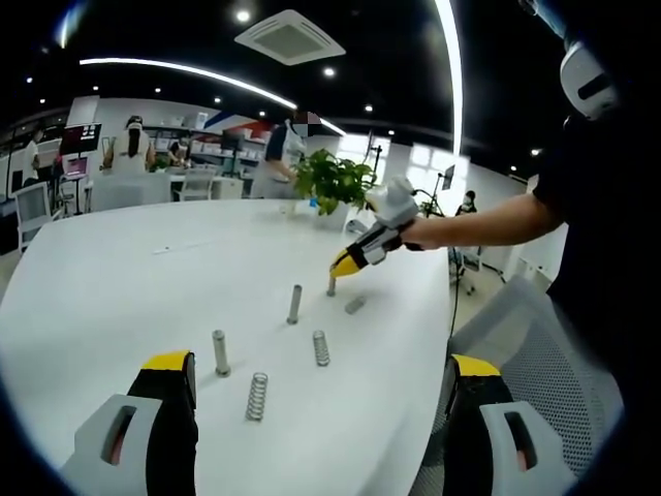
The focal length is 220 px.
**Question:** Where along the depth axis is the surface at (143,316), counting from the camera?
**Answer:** Roughly 21.3 cm from the viewpoint.

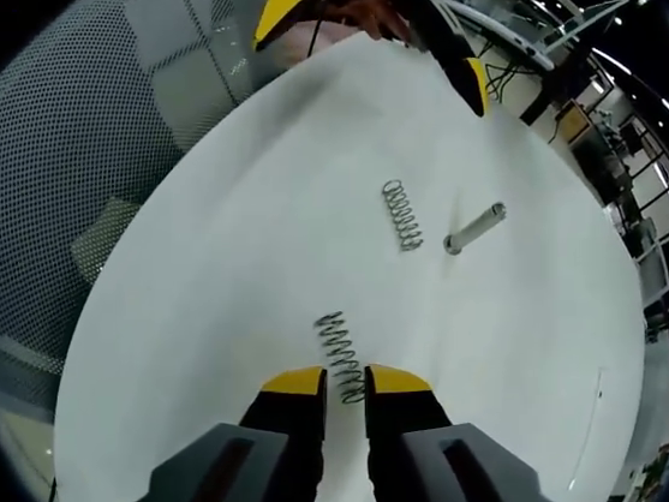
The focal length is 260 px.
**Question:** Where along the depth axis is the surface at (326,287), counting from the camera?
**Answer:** Roughly 14.8 cm from the viewpoint.

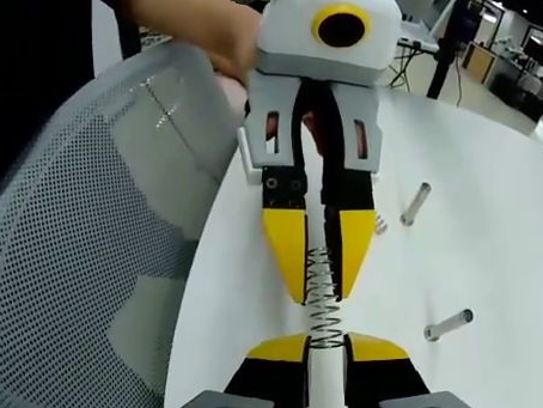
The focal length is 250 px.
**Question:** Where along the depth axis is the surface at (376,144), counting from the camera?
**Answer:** Roughly 13.6 cm from the viewpoint.

